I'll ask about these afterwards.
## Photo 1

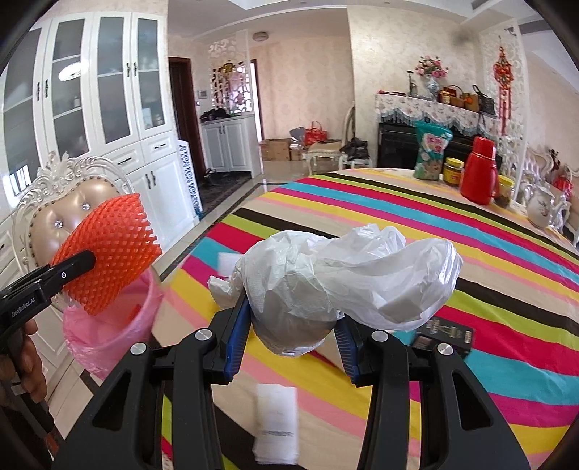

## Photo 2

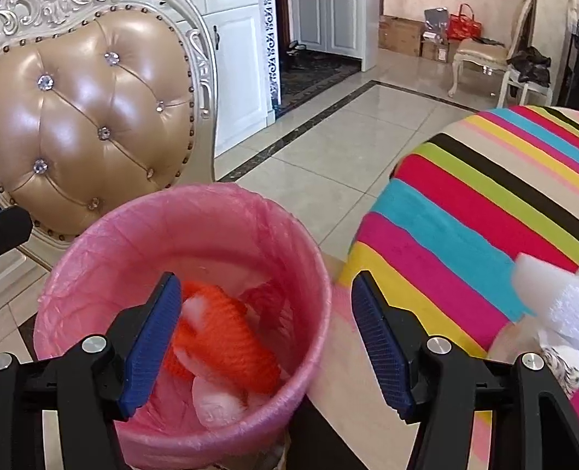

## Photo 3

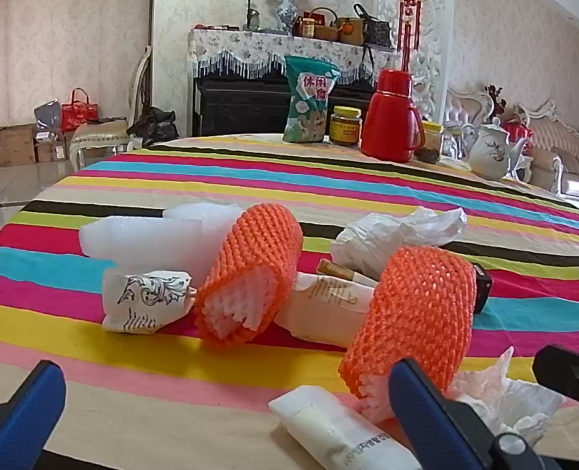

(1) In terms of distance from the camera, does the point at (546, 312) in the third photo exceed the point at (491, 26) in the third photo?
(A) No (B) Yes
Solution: (A) No
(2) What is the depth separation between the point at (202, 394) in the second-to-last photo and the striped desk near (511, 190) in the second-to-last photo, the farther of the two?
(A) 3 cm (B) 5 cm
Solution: (B) 5 cm
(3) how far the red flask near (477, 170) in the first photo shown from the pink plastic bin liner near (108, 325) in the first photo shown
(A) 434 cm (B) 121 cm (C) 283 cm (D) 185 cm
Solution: (B) 121 cm
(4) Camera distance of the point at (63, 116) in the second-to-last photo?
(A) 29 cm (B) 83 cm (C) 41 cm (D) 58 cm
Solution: (C) 41 cm
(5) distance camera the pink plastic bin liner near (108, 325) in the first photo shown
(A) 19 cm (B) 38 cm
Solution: (B) 38 cm
